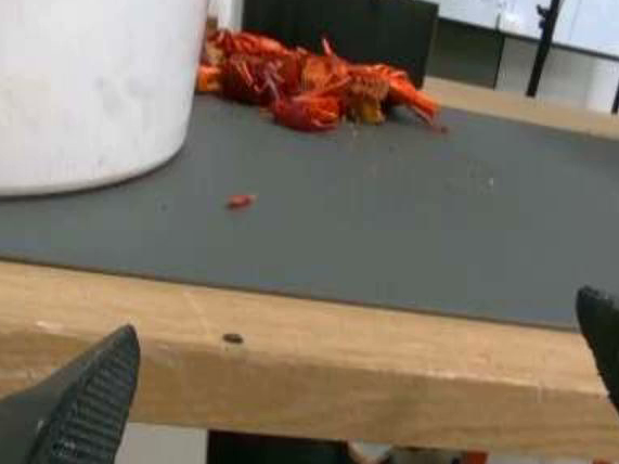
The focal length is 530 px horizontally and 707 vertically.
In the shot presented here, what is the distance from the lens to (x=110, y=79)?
0.660ft

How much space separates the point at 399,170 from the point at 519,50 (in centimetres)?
274.7

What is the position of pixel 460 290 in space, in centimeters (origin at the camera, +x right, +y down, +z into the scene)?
(5.8, 1.7, 20.2)

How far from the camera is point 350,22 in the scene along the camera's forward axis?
0.619m

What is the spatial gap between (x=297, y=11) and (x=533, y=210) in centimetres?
37.6

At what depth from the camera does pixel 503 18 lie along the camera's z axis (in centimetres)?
248.7

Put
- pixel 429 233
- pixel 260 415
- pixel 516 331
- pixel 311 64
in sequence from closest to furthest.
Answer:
pixel 260 415
pixel 516 331
pixel 429 233
pixel 311 64

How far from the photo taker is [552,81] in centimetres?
289.4

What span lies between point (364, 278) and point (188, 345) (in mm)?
75

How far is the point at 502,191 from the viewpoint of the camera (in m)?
0.324

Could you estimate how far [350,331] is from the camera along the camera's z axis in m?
0.169

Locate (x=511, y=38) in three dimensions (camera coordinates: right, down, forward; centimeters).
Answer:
(96.0, -68.8, 253.2)

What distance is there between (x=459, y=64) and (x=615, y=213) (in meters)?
2.567

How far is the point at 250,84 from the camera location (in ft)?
1.284

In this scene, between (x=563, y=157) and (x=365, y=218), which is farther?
(x=563, y=157)

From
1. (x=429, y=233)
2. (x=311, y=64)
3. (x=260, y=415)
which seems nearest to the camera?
(x=260, y=415)

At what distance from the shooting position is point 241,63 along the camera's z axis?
1.287ft

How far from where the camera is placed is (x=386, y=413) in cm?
16.0

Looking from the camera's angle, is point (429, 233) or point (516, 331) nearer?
point (516, 331)

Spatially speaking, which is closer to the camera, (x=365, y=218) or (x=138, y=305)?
(x=138, y=305)

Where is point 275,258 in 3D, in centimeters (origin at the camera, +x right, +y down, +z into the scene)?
(-1.2, 0.8, 19.9)

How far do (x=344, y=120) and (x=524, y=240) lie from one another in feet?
0.609

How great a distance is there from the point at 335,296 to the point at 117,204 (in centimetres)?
9.4
